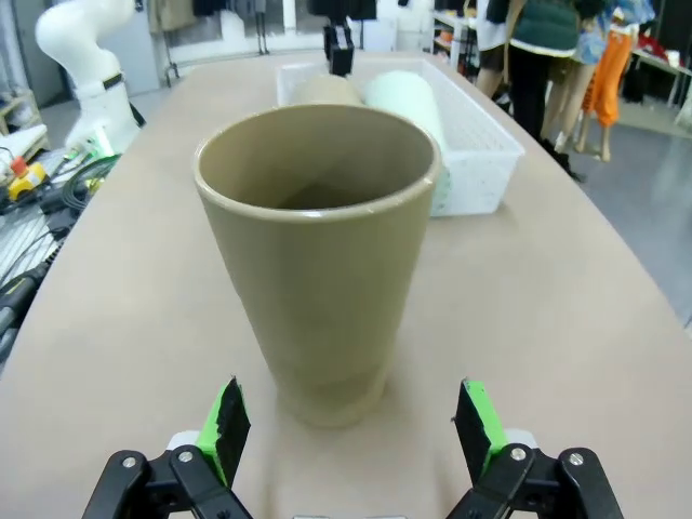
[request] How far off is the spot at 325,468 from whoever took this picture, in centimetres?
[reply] 20.1 cm
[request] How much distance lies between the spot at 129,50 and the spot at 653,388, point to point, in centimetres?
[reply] 429.1 cm
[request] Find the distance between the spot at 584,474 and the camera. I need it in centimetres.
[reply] 7.5 cm
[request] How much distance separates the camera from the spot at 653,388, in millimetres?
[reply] 223 mm
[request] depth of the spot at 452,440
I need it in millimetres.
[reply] 211 mm
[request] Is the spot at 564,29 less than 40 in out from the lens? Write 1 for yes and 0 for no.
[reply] 0
